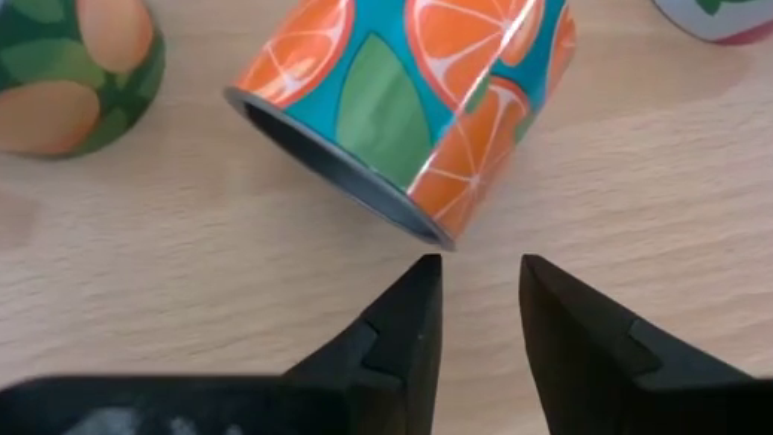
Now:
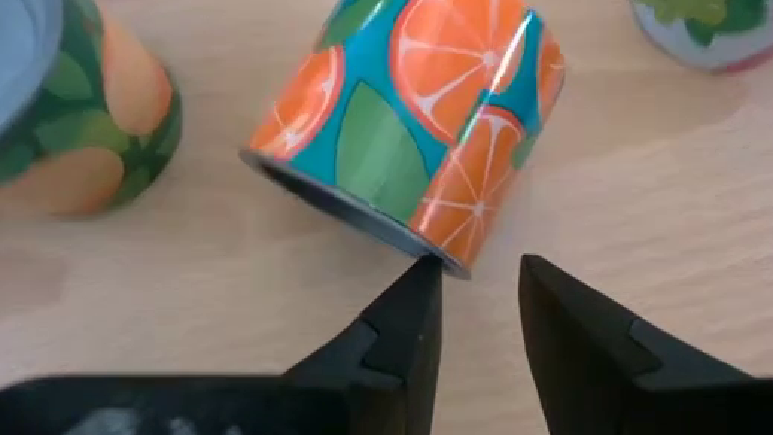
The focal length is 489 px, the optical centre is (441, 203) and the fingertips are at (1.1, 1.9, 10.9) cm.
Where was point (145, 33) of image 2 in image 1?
out of view
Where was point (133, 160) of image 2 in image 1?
[110, 99]
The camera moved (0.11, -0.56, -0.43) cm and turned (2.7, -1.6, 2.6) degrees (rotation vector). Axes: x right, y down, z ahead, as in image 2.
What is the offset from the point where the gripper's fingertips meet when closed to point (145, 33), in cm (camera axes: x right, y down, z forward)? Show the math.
In image 1: out of view, so can't triangulate
Depth by eye ≈ 16.1 cm
Right of the camera ≈ -9.9 cm
Down from the camera ≈ -5.7 cm
Offset = (right, down, depth) − fingertips = (-9.9, -5.7, 16.1) − (1.1, 1.9, 10.9) = (-11.0, -7.6, 5.2) cm
Between the fingers? no
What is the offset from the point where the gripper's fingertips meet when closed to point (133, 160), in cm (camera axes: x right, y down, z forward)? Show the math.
In image 1: (110, 99)
Lens distortion: small
Without the rotation = (110, 99) rotated by (-2.7, 1.6, -2.6) degrees = (128, 139)
Disparity in y = 139 − 160 = -21 px
Pixels from centre = 139 − 203 = -64 px
Depth = (focal length × move down − pixels from centre × move ahead) ÷ disparity = (489 × (-0.56) − (-64) × (-0.43)) ÷ (-21) = (-273.84 − 27.52) ÷ (-21) = -301.36 ÷ (-21) = 14.4 cm
Right of the camera = (x − centre x) × depth ÷ focal length = (133 − 441) × 14.4 ÷ 489 = -9.1 cm
Down from the camera = (y − centre y) × depth ÷ focal length = (160 − 203) × 14.4 ÷ 489 = -1.3 cm
Offset = (right, down, depth) − fingertips = (-9.1, -1.3, 14.4) − (1.1, 1.9, 10.9) = (-10.2, -3.2, 3.5) cm
Between the fingers? no
